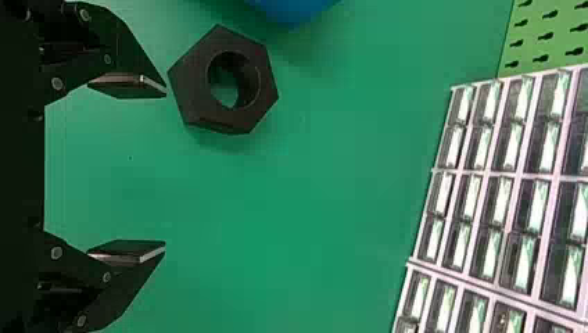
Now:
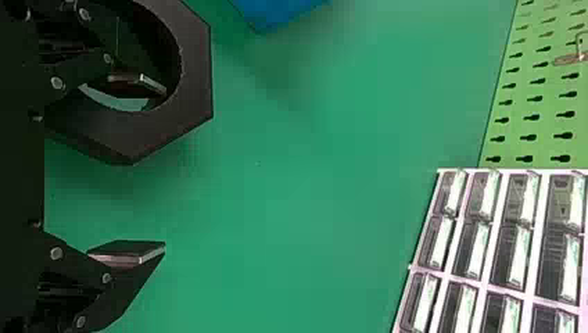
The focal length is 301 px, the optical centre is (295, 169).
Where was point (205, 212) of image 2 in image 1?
[280, 153]
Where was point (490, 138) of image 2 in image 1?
[509, 43]
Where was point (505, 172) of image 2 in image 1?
[506, 80]
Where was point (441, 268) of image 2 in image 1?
[456, 166]
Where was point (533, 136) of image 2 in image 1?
[550, 34]
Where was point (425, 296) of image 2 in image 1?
[443, 188]
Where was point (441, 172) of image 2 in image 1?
[454, 90]
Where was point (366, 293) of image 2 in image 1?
[397, 192]
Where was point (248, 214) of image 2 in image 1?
[305, 150]
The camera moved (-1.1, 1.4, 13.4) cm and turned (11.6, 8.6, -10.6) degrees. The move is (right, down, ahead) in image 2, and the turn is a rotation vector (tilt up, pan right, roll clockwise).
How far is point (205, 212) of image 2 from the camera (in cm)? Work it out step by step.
In image 1: (280, 153)
Lens distortion: small
Without the rotation = (280, 153) rotated by (-11.6, -8.6, 10.6) degrees = (231, 207)
Parallax in x = 231 - 205 = 26 px
Pixels from centre = 231 - 295 = -64 px
Depth = (focal length · move right - pixels from centre · move ahead) / parallax = (301 · (-1.1) - (-64) · 13.4) / 26 = (-331.1 - (-857.6)) / 26 = 526.5 / 26 = 20.2 cm
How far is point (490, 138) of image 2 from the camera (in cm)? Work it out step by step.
In image 1: (509, 43)
Lens distortion: small
Without the rotation = (509, 43) rotated by (-11.6, -8.6, 10.6) degrees = (451, 149)
Parallax in x = 451 - 490 = -39 px
Pixels from centre = 451 - 295 = 156 px
Depth = (focal length · move right - pixels from centre · move ahead) / parallax = (301 · (-1.1) - 156 · 13.4) / (-39) = (-331.1 - 2090.4) / (-39) = -2421.5 / (-39) = 62.1 cm
